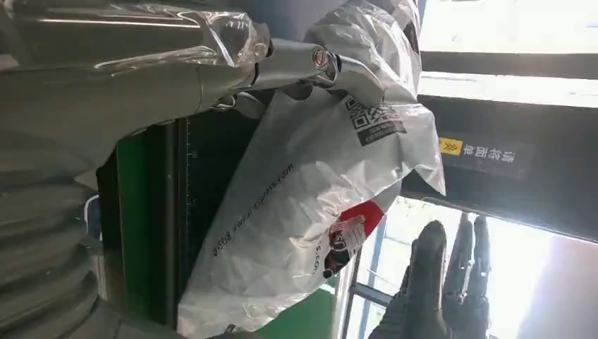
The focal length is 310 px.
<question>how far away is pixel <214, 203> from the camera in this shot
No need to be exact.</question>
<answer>approximately 30 centimeters</answer>
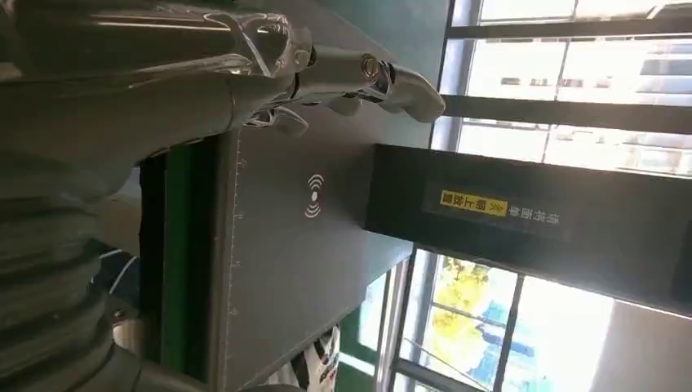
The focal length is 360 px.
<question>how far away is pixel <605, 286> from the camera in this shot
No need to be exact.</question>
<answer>approximately 40 centimeters</answer>
